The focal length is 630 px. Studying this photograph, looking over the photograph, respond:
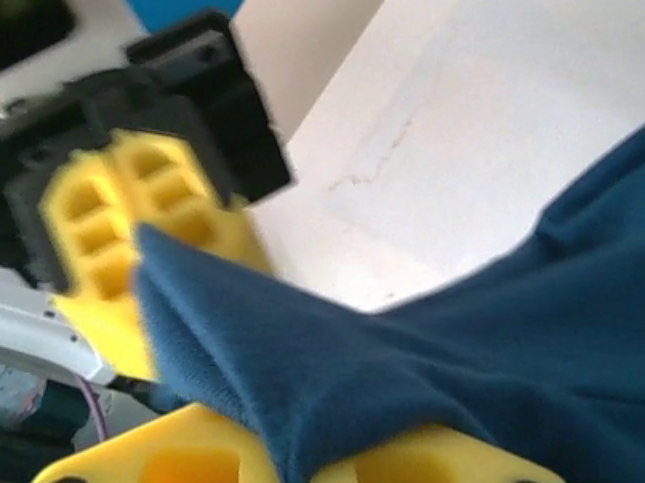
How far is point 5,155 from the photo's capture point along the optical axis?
6.63 inches

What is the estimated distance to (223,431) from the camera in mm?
75

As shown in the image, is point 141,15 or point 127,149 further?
point 141,15

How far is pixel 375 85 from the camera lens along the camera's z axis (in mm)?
668

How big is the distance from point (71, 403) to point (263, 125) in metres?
0.801

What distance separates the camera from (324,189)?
0.665m

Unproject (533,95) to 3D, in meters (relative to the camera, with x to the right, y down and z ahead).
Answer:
(0.161, -0.112, 0.481)

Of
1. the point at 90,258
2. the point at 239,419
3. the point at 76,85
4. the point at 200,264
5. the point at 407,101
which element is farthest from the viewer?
the point at 407,101

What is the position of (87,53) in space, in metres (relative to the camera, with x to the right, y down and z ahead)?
(-0.073, -0.058, 0.186)

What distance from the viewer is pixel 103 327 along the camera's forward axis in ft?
0.476

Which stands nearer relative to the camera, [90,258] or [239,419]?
[239,419]

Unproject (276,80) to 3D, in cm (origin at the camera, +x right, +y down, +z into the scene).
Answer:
(-6.0, -20.7, 79.3)

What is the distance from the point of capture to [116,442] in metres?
0.072

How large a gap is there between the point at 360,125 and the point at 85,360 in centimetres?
35.4

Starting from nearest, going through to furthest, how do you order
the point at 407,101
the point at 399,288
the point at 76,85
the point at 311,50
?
the point at 76,85 < the point at 399,288 < the point at 407,101 < the point at 311,50

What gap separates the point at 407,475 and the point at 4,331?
0.469 metres

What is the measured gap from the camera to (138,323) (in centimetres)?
14.4

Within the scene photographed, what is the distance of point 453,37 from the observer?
59.1cm

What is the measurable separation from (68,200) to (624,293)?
0.258 metres

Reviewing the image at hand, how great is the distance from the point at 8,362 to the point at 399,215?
34.8 cm

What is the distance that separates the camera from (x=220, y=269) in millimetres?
96

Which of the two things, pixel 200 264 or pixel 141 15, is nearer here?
pixel 200 264

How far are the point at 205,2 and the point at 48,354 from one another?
0.441 meters
